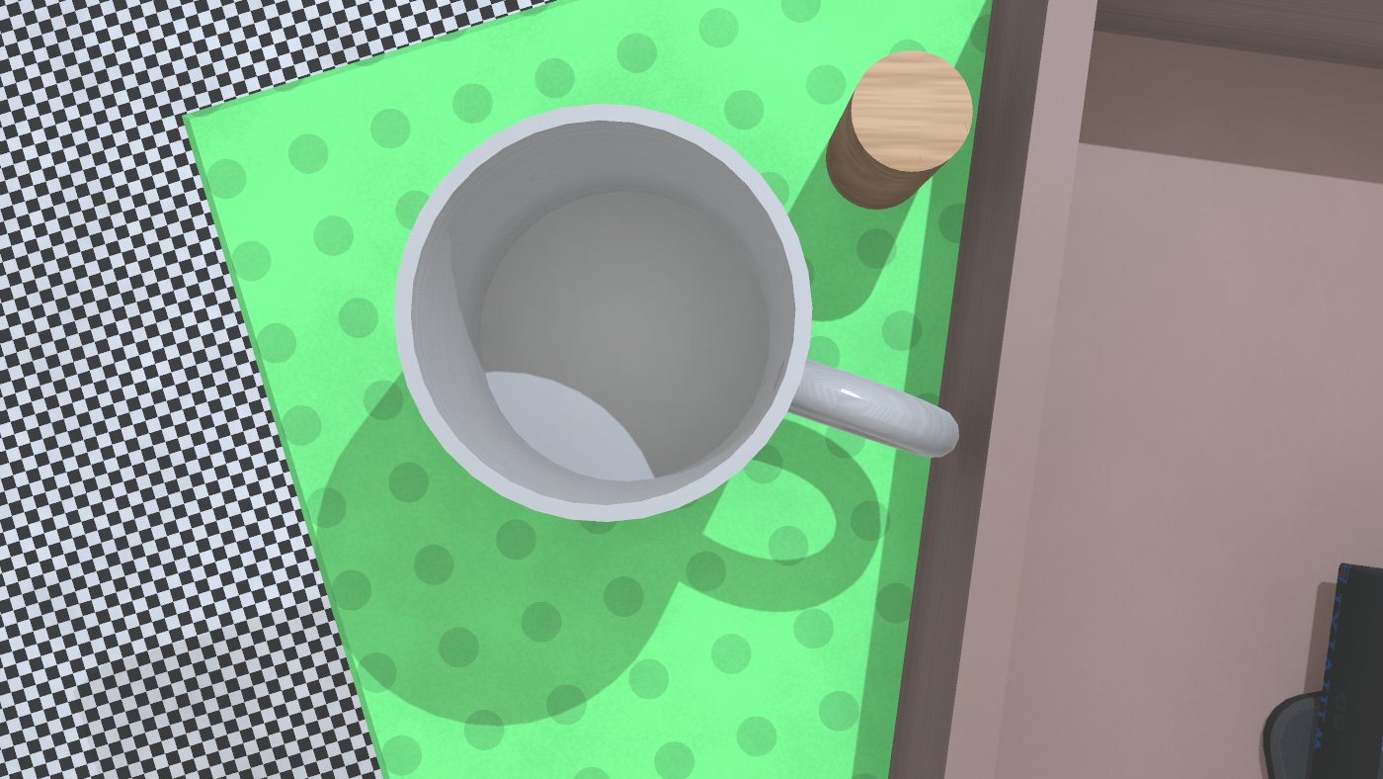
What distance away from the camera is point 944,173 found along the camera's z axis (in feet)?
1.324

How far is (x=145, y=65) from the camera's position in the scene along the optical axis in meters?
1.164

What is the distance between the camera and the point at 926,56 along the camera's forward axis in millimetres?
339

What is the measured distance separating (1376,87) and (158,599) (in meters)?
0.951

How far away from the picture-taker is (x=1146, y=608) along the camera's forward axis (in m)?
0.399

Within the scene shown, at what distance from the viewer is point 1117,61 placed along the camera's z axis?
1.315ft

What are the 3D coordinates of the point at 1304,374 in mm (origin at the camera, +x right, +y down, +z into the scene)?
(146, -4, 400)

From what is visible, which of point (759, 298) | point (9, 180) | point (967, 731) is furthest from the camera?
point (9, 180)

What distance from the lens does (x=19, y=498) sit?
116.1cm

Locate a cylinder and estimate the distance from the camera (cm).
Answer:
[898,129], 33.9 cm

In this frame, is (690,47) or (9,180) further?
(9,180)

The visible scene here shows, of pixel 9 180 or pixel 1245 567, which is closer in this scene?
pixel 1245 567

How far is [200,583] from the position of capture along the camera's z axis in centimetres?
116.0

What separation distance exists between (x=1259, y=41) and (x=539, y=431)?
7.50 inches

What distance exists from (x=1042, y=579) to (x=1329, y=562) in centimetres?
6.8

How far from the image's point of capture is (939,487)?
0.383m

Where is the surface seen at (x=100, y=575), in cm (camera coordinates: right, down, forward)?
(-40.8, 12.8, 116.0)
